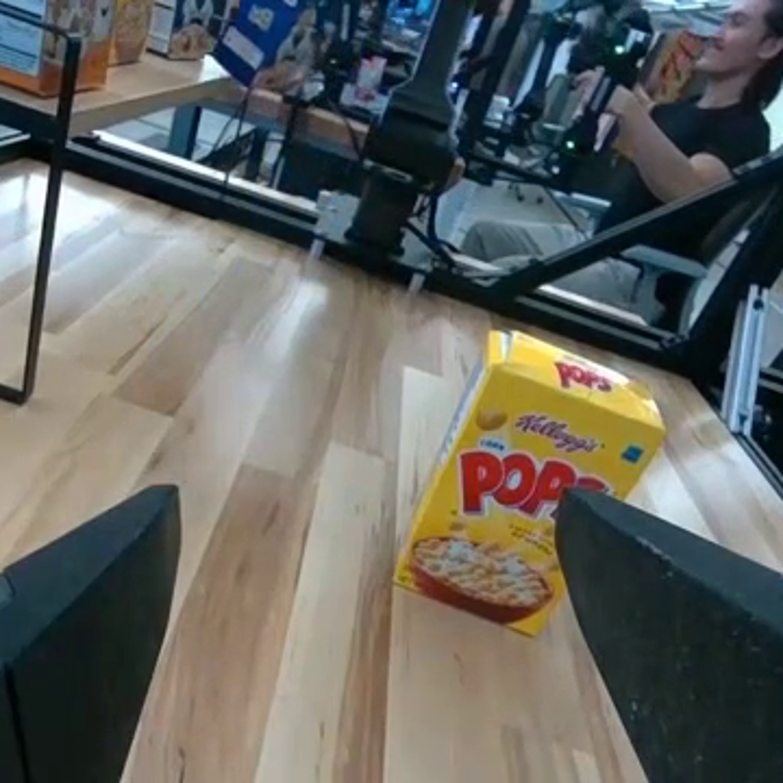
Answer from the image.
<question>How much more forward travel do the fingers need to be level with the lone yellow box near <531, 479>? [millimetres]</question>
<answer>172</answer>
<question>Does the lone yellow box near <531, 479> sit on the left-hand side of the gripper in this picture?</question>
<answer>No</answer>
